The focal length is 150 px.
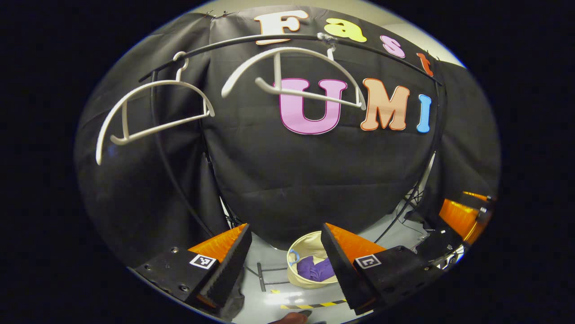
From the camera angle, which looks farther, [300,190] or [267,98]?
[300,190]

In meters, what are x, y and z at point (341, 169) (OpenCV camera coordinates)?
(0.256, 0.031, 0.651)

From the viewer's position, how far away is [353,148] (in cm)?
60.5

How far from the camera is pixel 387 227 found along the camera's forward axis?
930mm

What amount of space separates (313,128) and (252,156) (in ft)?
0.965

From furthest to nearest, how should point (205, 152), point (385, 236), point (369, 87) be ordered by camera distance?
1. point (385, 236)
2. point (205, 152)
3. point (369, 87)

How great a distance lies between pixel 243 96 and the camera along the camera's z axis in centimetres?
50.9

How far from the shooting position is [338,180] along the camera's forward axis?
2.220 ft

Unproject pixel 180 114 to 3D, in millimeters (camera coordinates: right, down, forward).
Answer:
(-432, -228, 431)

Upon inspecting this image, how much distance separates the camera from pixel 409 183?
0.680 meters

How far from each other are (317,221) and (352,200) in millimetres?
242

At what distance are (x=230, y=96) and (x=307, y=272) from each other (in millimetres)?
1056

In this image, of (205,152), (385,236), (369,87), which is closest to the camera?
(369,87)

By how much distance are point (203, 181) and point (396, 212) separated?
5.282 feet

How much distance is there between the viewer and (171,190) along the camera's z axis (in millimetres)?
414

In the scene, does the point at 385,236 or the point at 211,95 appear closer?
the point at 211,95

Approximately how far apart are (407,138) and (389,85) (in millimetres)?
327

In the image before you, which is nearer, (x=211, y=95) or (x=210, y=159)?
(x=211, y=95)

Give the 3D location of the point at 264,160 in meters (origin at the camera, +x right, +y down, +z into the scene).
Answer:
(-0.102, -0.018, 0.626)

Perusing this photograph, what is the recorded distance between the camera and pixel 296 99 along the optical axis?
512 mm

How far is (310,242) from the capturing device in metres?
0.602

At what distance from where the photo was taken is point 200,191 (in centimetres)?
57.1

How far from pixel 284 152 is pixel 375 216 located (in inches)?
32.28
